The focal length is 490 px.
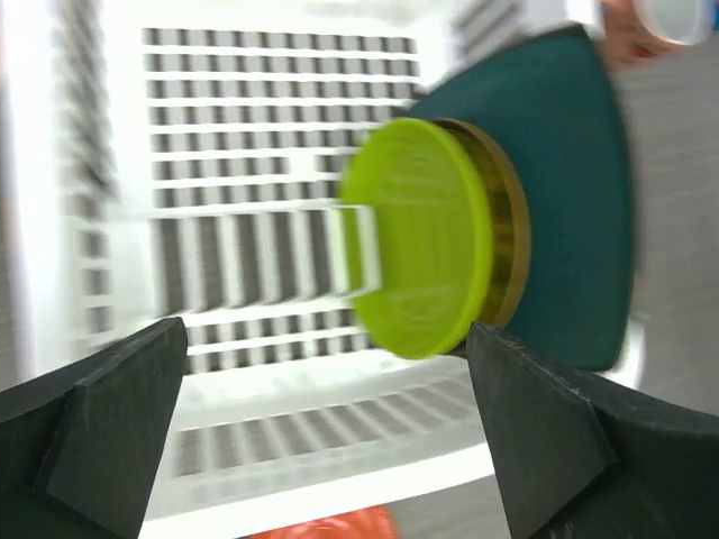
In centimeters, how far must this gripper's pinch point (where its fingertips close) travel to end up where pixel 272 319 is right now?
21.6

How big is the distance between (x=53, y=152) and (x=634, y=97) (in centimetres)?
51.9

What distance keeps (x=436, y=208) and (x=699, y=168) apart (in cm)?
39.2

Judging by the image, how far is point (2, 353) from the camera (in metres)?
0.308

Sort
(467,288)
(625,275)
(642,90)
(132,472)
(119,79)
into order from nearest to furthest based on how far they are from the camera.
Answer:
(132,472) < (625,275) < (467,288) < (119,79) < (642,90)

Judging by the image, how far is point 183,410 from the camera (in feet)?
1.076

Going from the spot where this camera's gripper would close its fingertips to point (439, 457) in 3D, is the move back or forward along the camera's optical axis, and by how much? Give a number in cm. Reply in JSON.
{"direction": "forward", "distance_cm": 9.5}

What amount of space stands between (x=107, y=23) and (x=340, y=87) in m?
0.173

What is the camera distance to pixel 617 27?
41.2 centimetres

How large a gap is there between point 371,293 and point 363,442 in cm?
11.0

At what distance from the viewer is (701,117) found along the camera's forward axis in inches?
20.73

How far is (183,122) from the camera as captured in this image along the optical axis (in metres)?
0.347

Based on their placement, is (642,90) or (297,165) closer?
(297,165)

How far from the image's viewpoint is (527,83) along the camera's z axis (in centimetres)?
26.3

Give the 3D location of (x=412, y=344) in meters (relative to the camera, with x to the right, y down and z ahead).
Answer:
(0.033, 0.047, 0.306)

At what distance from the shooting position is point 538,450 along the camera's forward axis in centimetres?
9.9

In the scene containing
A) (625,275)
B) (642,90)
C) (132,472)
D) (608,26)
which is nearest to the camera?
(132,472)

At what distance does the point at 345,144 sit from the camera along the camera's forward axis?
385 mm

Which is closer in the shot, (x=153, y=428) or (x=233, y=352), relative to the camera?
(x=153, y=428)

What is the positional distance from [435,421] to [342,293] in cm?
10.8

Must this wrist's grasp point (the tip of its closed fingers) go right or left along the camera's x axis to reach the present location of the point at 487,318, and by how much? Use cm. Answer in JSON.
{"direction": "right", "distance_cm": 8.1}

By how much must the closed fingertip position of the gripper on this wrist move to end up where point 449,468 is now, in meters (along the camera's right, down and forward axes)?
(0.056, 0.081, 0.095)

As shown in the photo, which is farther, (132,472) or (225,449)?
(225,449)

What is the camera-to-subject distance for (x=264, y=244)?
0.328 m

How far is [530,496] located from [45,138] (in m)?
0.222

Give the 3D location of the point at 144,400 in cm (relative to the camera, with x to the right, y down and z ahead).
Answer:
(-5.1, 3.1, 11.2)

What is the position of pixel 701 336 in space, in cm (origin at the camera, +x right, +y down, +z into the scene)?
(34.4, 6.8, 50.5)
